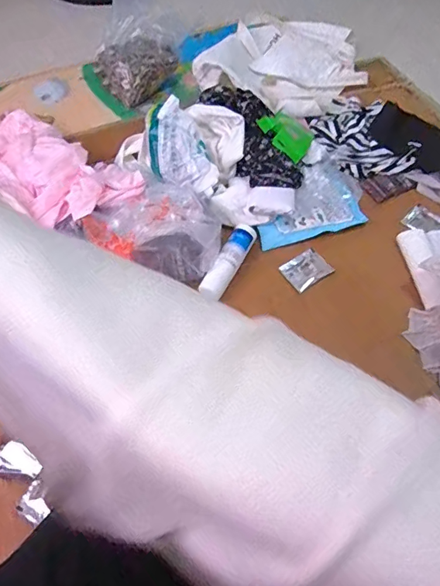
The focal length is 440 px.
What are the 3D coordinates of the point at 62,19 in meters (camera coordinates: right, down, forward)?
(-0.497, -0.867, 1.384)

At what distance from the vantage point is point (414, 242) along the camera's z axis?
738 millimetres

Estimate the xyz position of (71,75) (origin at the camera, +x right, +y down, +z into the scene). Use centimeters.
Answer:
(-34.8, -50.9, 102.3)

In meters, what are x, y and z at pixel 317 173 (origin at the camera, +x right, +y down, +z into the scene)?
(0.175, -0.215, 0.786)

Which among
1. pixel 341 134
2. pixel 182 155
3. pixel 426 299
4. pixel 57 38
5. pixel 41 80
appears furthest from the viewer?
pixel 57 38

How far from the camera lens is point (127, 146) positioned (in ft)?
2.86

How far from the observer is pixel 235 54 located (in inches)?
37.45

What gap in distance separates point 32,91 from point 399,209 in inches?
33.25

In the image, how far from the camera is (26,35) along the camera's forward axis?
1398 millimetres

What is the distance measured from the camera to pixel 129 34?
93.0 cm

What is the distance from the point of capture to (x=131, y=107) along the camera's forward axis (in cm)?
96.9

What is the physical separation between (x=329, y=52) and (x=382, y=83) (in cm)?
14.1

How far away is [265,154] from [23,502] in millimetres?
648

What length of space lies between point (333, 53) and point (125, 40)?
471mm

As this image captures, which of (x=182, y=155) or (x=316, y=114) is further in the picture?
(x=316, y=114)

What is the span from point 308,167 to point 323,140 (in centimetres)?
12.4

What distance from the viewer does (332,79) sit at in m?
0.98

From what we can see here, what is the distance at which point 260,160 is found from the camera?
0.77m

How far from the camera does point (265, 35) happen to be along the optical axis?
100.1cm

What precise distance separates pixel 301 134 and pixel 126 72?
41.0 centimetres

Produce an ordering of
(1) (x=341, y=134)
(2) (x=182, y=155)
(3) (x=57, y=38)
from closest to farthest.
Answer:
(2) (x=182, y=155), (1) (x=341, y=134), (3) (x=57, y=38)

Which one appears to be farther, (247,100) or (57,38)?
(57,38)

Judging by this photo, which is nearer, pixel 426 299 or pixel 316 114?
pixel 426 299
